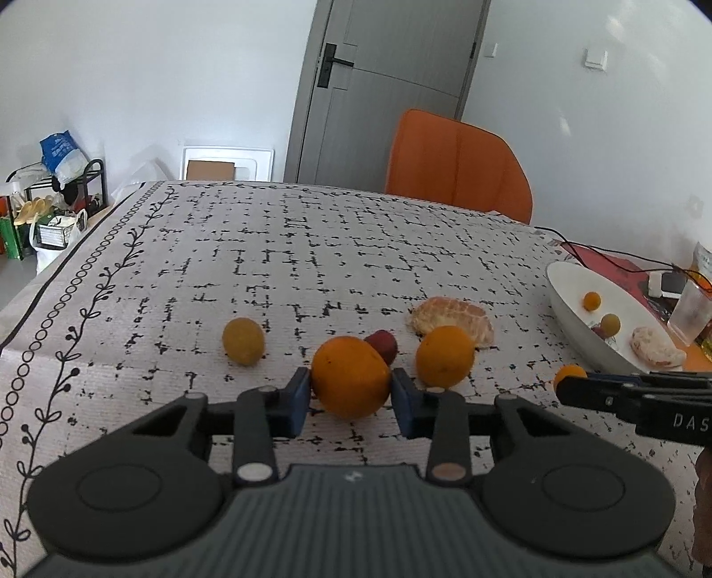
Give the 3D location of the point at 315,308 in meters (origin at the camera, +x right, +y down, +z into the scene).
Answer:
(-0.027, 0.008, 0.235)

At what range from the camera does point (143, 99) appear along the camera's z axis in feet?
3.816

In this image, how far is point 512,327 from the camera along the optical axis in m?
0.274

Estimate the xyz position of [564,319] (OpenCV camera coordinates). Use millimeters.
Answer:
(196, 20, 261)

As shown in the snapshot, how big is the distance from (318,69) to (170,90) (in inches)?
28.84

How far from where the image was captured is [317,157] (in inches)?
62.44

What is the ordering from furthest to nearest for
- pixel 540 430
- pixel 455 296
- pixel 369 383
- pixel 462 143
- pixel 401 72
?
pixel 401 72, pixel 462 143, pixel 455 296, pixel 369 383, pixel 540 430

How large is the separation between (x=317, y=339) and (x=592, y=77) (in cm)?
131.1

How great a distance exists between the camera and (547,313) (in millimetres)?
310

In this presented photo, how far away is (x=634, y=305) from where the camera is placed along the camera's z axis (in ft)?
1.045

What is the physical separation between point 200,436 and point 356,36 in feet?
5.704

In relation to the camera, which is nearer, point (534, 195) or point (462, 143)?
point (462, 143)

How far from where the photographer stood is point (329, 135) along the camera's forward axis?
60.14 inches

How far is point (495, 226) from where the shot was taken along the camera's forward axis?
514 mm

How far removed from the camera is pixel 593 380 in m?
0.150

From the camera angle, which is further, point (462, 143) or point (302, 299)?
point (462, 143)

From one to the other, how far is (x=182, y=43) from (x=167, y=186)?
53.26 inches

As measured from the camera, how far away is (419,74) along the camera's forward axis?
4.623 ft

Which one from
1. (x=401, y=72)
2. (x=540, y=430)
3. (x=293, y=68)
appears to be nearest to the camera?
(x=540, y=430)

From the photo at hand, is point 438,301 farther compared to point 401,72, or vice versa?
point 401,72

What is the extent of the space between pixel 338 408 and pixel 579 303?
1.126 ft

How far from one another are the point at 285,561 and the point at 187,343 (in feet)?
0.569

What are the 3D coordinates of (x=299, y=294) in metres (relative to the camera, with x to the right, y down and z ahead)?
(-0.040, -0.002, 0.243)
